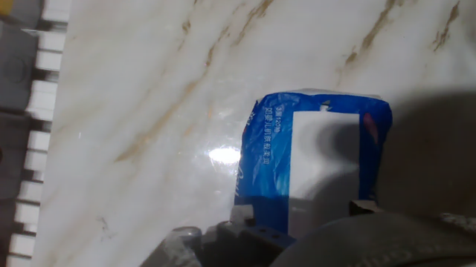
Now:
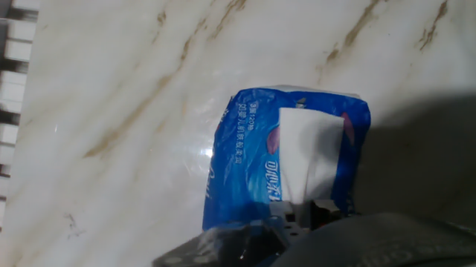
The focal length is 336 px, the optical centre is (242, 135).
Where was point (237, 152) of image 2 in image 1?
[265, 153]
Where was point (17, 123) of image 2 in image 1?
[49, 130]
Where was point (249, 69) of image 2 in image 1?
[271, 73]
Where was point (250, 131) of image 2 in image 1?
[276, 133]
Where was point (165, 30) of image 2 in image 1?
[189, 39]
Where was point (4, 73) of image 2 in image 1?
[35, 82]
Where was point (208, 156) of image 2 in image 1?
[236, 158]
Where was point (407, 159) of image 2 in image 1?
[425, 156]
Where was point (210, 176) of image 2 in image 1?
[239, 177]
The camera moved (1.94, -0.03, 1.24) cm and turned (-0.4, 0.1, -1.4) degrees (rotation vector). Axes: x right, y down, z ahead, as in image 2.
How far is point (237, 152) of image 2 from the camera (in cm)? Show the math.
In image 1: (265, 153)
Lens distortion: small
Without the rotation = (265, 153) rotated by (0.4, -0.1, 1.4) degrees = (264, 151)
Disparity in x = 264 − 237 = 27 px
Pixels from centre = 264 − 242 = 22 px
Depth = (focal length × move right − pixels from centre × move ahead) / disparity = (336 × 1.94 − 22 × 1.24) / 27 = (651.84 − 27.28) / 27 = 624.56 / 27 = 23.1 cm
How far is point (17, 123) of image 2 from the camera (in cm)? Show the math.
In image 1: (49, 130)
Lens distortion: small
Without the rotation = (49, 130) rotated by (0.4, -0.1, 1.4) degrees = (48, 123)
Disparity in x = 48 − 17 = 31 px
Pixels from centre = 48 − 242 = -194 px
Depth = (focal length × move right − pixels from centre × move ahead) / disparity = (336 × 1.94 − (-194) × 1.24) / 31 = (651.84 − (-240.56)) / 31 = 892.4 / 31 = 28.8 cm
